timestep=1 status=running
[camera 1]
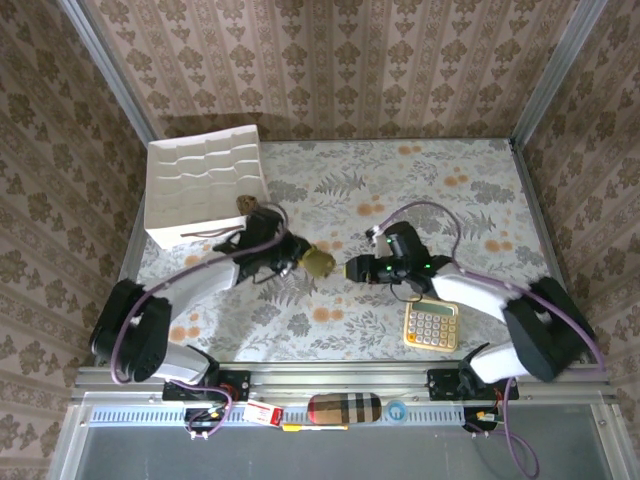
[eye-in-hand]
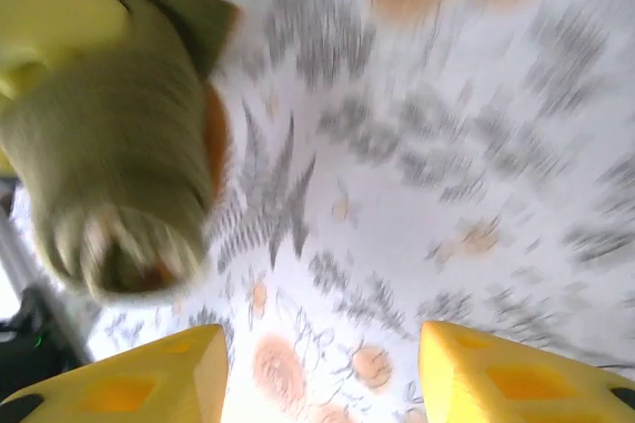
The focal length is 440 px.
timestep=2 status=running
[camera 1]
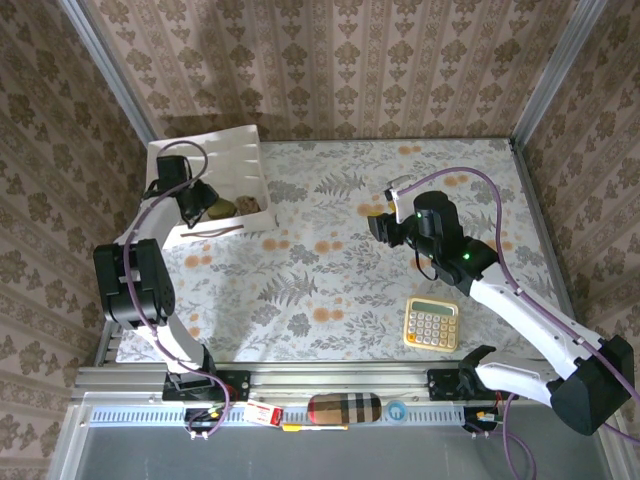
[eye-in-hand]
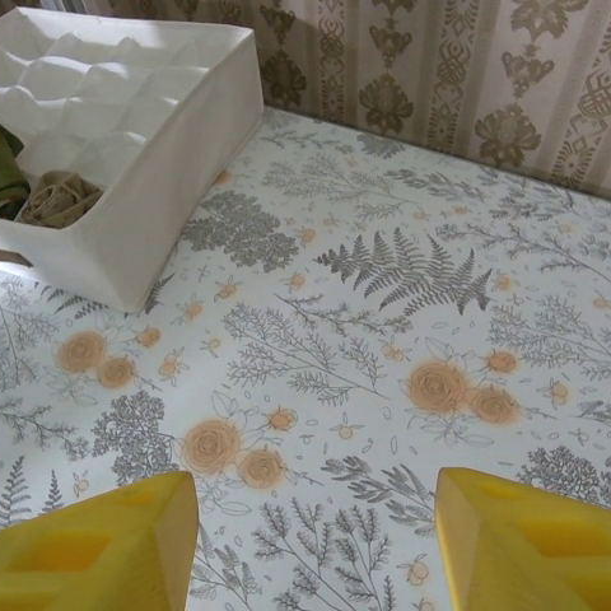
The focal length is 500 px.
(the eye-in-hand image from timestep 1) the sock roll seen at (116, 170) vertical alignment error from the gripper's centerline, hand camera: 3.1 cm up
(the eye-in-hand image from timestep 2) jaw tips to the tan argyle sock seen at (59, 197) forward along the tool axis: 32.1 cm
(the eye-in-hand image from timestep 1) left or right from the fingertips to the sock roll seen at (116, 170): left
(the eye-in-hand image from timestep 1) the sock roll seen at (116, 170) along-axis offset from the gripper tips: 2.4 cm
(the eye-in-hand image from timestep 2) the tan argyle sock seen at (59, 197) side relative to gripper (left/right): left
